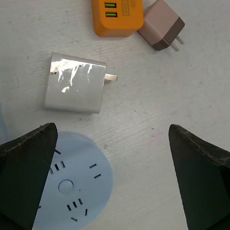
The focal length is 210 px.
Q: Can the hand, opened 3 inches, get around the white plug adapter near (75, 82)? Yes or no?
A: Yes.
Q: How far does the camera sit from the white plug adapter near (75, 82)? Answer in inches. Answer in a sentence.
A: The camera is separated from the white plug adapter near (75, 82) by 8.2 inches.
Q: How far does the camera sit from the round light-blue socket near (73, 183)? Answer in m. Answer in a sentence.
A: Measured from the camera, the round light-blue socket near (73, 183) is 0.212 meters away.
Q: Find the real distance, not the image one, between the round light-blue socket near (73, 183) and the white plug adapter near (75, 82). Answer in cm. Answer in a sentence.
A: The Euclidean distance from the round light-blue socket near (73, 183) to the white plug adapter near (75, 82) measures 10.3 centimeters.
